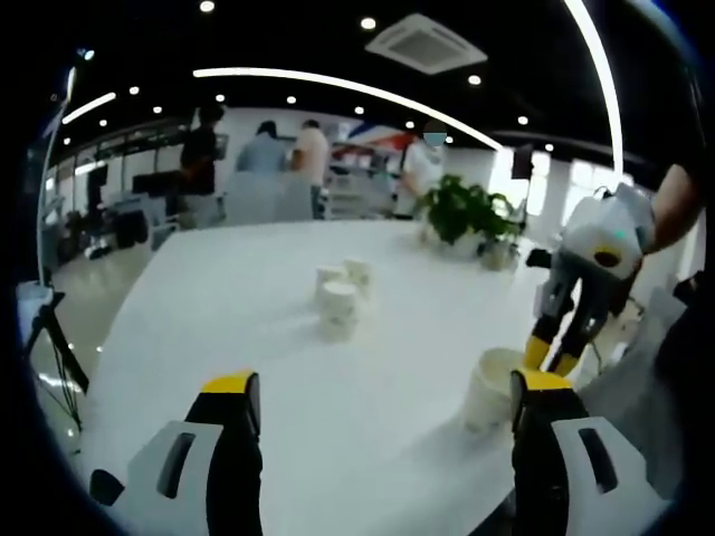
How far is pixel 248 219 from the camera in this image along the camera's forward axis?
0.997 m

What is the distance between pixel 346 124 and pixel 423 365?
224.29 inches

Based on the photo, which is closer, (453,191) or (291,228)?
(453,191)

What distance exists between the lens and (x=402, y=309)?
1.578 feet

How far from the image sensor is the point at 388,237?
1029 mm

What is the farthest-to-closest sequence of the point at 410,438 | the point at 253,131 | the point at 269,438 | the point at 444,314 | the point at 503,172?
the point at 503,172 > the point at 253,131 > the point at 444,314 > the point at 410,438 > the point at 269,438

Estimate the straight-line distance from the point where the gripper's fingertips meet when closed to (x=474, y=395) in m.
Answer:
0.138

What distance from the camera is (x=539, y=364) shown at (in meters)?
0.177

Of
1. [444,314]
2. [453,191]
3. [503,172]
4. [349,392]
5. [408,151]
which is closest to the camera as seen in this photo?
[349,392]

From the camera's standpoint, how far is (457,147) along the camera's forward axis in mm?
5722

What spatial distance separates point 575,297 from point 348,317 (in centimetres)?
84.4

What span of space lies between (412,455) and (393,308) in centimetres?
30.9

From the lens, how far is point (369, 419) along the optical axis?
0.780ft

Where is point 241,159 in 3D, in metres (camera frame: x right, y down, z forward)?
(-1.339, -1.110, 1.827)

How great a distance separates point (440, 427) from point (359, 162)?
5588mm

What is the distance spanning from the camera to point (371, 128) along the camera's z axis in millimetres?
4969

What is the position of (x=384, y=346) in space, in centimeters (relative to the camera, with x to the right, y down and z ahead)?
(0.8, 11.7, 36.8)

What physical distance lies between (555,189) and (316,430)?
5.918 metres

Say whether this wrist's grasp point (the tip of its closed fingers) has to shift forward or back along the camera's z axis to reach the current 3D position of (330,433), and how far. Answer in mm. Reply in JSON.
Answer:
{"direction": "forward", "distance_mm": 87}

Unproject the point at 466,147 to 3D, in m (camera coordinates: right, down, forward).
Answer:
(2.347, -3.402, 5.499)

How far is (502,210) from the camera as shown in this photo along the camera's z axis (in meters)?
0.760

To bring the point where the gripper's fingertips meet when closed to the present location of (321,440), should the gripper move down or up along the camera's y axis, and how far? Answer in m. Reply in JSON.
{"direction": "down", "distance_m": 0.127}

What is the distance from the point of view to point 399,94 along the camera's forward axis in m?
3.615

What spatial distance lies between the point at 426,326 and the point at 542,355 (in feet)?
0.872

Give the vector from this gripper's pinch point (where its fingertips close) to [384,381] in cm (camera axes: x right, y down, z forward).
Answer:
(0.9, 9.5, 17.5)

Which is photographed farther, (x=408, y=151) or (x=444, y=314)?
(x=408, y=151)

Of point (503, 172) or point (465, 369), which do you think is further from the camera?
point (503, 172)
